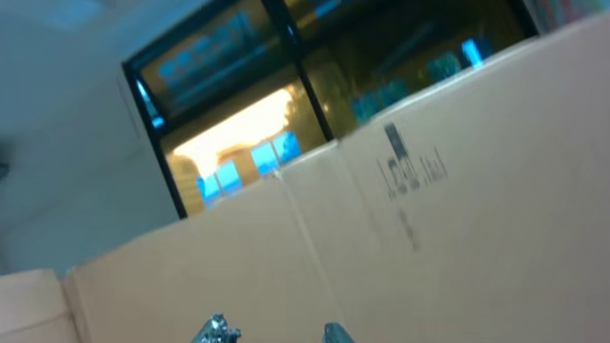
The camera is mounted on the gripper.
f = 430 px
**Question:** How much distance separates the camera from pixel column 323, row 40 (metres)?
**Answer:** It's about 3.180 m away.

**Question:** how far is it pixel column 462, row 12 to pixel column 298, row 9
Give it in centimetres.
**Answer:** approx 114.5 cm

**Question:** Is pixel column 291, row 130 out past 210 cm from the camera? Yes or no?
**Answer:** yes

